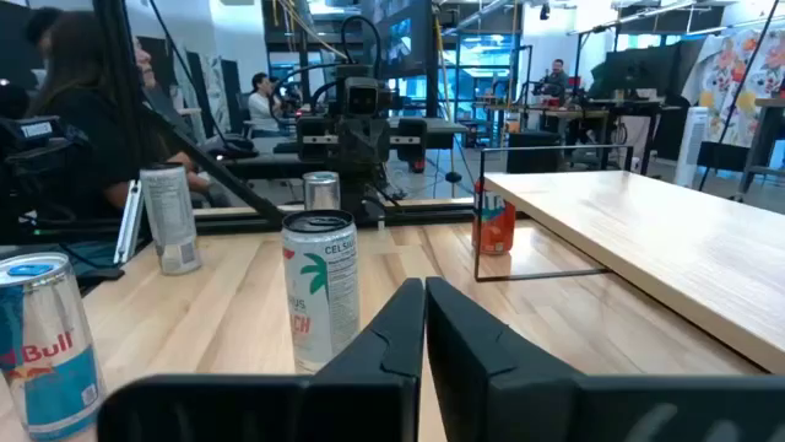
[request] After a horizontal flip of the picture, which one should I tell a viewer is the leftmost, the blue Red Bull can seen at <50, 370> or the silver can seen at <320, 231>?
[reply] the silver can
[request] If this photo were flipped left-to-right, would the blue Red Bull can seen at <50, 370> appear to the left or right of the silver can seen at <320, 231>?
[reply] right
